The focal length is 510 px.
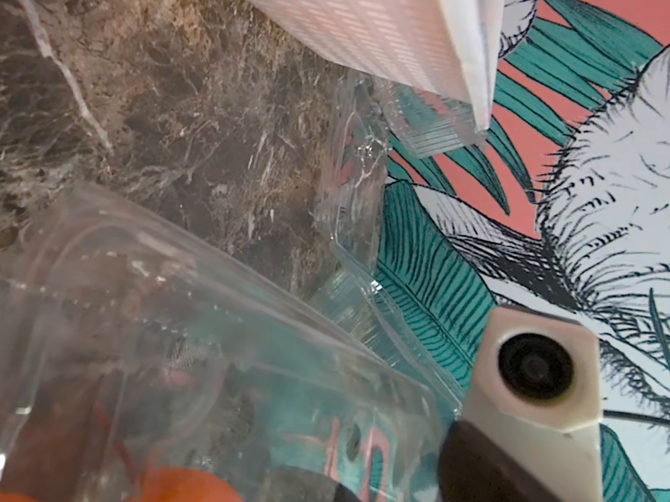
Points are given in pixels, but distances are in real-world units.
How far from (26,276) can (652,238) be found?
2.262 ft

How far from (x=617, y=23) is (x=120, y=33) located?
0.64 meters

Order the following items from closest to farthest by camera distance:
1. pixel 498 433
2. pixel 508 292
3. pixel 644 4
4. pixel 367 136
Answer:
1. pixel 498 433
2. pixel 367 136
3. pixel 644 4
4. pixel 508 292

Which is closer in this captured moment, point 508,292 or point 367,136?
point 367,136

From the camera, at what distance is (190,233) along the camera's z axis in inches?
8.74

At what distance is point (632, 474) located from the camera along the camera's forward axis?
0.74 meters

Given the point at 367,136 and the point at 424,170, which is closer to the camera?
the point at 367,136

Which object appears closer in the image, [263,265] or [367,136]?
[263,265]

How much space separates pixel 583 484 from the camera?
0.20 meters

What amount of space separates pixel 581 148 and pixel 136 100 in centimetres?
61.7

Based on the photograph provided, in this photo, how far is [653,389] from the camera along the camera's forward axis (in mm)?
717

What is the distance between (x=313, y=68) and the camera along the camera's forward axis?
35.1 centimetres

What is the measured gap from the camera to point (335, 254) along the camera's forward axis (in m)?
0.47

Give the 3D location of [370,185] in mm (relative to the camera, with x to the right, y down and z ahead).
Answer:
(34, -68, 582)

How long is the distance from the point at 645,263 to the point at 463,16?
659 mm

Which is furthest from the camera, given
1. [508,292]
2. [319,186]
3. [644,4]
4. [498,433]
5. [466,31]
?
[508,292]

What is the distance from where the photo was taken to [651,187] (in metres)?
0.67

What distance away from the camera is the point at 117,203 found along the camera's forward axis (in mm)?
167

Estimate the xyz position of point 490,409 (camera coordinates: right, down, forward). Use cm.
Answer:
(4.9, 4.9, 21.3)

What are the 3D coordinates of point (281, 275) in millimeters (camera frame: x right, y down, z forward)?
(-37, 14, 351)

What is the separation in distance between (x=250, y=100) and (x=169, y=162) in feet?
0.26

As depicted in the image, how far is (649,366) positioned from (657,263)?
0.11 m

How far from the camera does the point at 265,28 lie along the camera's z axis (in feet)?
0.87
